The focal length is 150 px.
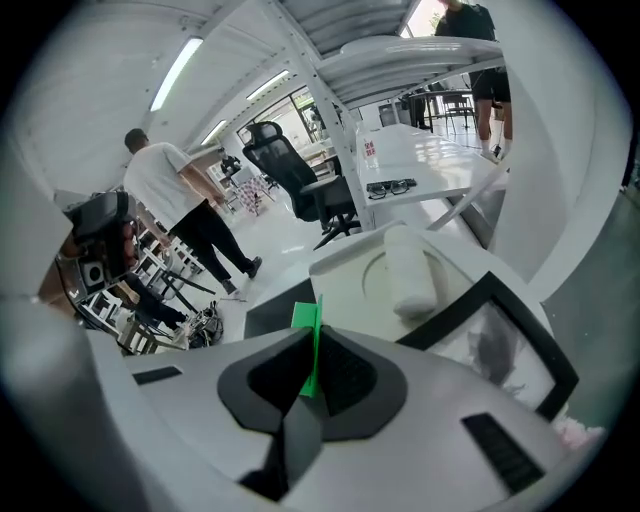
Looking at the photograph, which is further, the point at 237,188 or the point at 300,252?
the point at 237,188

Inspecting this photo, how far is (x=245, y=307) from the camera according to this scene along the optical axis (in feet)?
4.501

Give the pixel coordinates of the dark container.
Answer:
[269,306]

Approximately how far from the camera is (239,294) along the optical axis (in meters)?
1.564

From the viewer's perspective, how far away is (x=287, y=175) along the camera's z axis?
968 mm

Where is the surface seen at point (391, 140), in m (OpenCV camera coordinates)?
(0.560, -0.897, 0.954)

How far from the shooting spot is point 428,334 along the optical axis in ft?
0.279

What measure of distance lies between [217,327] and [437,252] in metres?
1.791

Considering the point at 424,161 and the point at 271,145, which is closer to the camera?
the point at 424,161

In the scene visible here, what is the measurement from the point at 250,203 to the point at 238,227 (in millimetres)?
678

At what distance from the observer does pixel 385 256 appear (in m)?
0.155

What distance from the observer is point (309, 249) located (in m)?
1.602

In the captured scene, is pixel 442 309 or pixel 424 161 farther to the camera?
pixel 424 161

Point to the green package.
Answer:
(304, 316)

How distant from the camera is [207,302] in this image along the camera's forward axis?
5.593ft

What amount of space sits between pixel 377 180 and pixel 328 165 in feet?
4.957

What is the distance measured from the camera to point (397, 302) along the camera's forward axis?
10.3 centimetres

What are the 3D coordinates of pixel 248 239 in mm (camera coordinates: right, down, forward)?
(-1285, -257, 2519)
